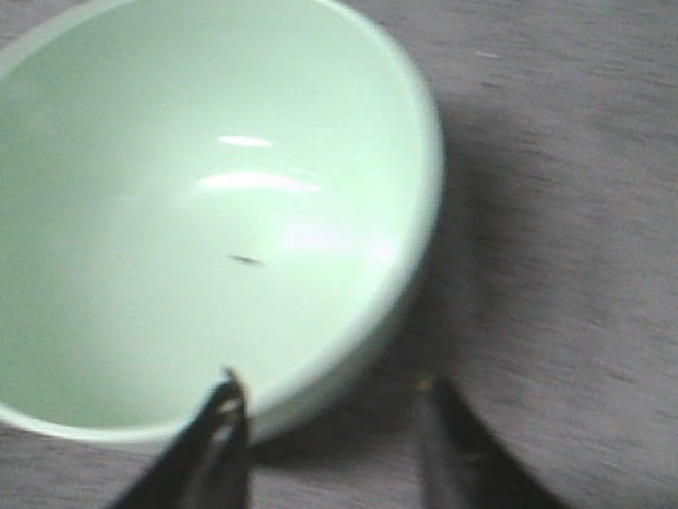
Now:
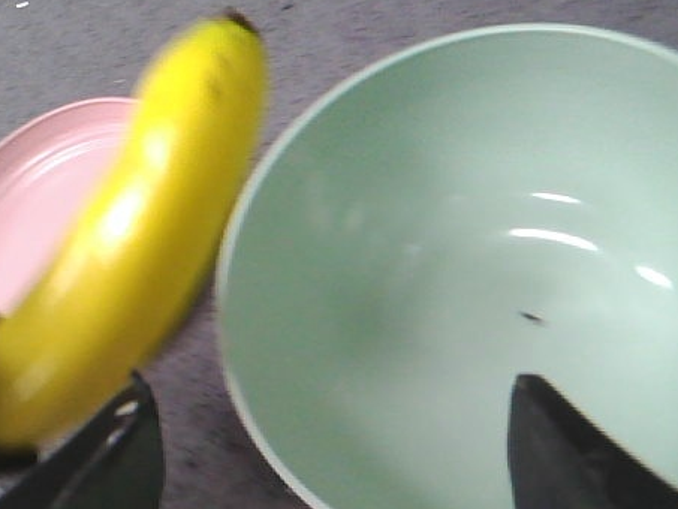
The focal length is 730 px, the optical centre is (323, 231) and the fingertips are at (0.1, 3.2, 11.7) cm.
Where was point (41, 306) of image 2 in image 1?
out of view
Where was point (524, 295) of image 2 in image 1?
[238, 239]
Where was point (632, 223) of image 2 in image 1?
[319, 159]
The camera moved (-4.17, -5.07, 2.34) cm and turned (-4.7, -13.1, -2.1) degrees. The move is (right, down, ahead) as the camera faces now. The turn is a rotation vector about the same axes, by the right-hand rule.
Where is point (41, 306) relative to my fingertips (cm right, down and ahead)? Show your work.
Match in image 1: out of view, so can't triangulate
Depth: about 21.3 cm
Right of the camera = (x - centre x) * depth / focal length = (41 - 323) * 21.3 / 730 = -8.2 cm
Down from the camera = (y - centre y) * depth / focal length = (306 - 231) * 21.3 / 730 = 2.2 cm
Offset = (right, down, depth) - fingertips = (-8.2, 2.2, 21.3) - (0.1, 3.2, 11.7) = (-8.3, -1.0, 9.6) cm
Between the fingers? no
